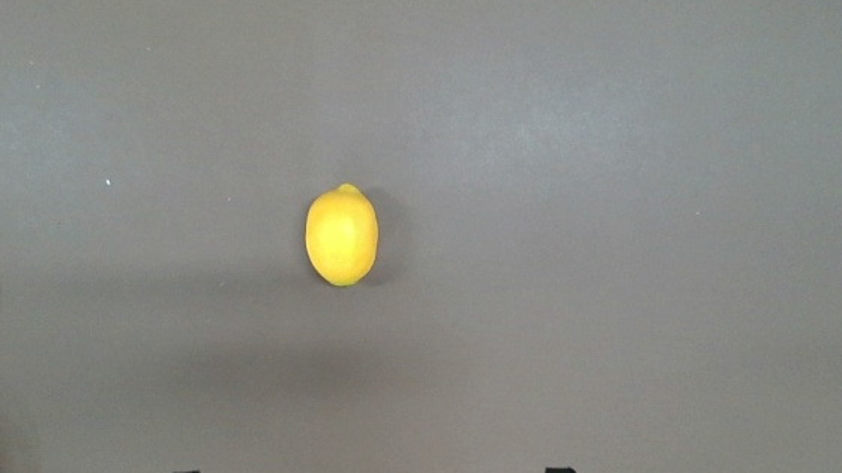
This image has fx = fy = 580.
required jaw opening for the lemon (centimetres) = 6
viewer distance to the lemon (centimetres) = 51
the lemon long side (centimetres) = 9
